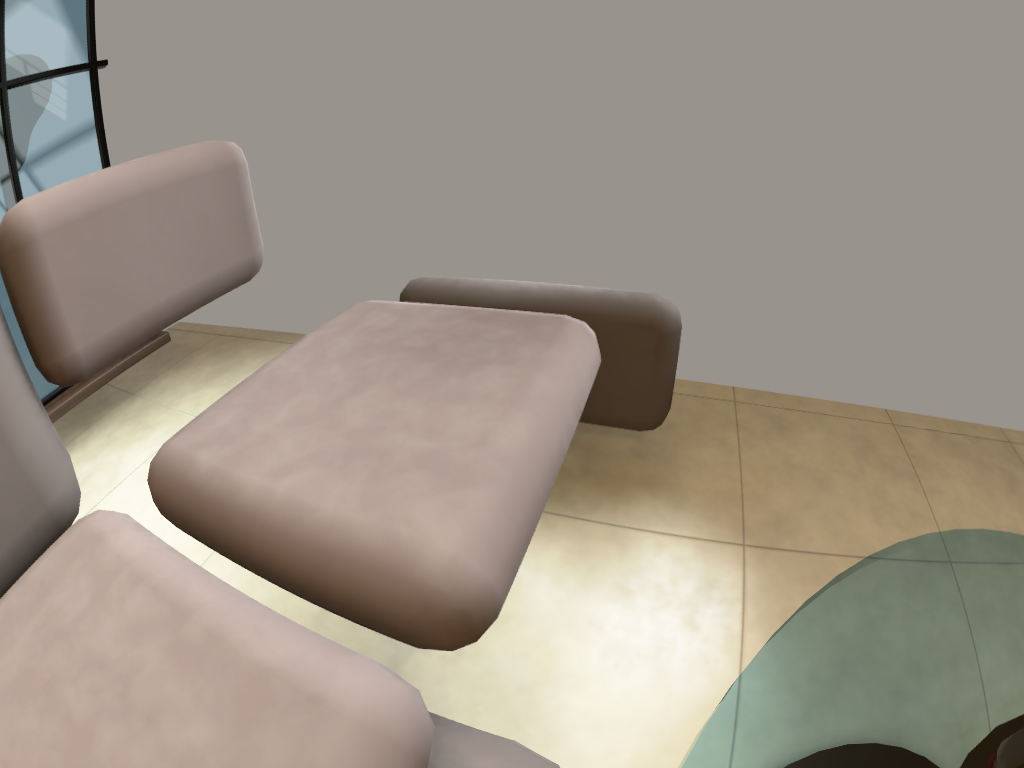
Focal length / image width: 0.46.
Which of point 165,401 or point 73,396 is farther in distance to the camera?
point 165,401

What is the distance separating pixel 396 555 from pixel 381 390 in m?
0.251

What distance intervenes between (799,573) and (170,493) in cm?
116.8

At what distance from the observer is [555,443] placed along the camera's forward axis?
0.512 metres

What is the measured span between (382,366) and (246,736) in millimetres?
472

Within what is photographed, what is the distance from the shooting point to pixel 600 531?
1045 mm

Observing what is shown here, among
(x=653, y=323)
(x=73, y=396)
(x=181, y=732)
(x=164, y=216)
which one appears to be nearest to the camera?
(x=181, y=732)

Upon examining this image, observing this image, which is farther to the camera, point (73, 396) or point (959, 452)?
point (73, 396)

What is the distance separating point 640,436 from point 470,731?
1.082 meters

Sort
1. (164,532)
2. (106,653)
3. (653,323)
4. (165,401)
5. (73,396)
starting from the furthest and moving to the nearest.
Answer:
(165,401), (73,396), (164,532), (653,323), (106,653)

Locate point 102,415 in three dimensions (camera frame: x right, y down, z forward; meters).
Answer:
(-1.872, 0.144, 1.576)

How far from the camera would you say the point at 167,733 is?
0.193 meters

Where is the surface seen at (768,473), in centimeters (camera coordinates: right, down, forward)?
(70.8, 24.7, 115.2)

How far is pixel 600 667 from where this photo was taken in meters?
0.753

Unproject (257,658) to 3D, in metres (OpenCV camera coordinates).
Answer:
(-0.180, 0.194, 0.259)

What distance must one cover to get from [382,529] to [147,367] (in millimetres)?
2413

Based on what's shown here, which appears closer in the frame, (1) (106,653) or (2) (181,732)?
(2) (181,732)

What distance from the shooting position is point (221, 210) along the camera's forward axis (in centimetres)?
72.2

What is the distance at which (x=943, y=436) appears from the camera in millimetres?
1168

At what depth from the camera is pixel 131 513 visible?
1.087 m

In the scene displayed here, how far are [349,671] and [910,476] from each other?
1.535m

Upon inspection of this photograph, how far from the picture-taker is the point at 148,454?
4.393 ft

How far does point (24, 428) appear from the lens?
1.352 feet
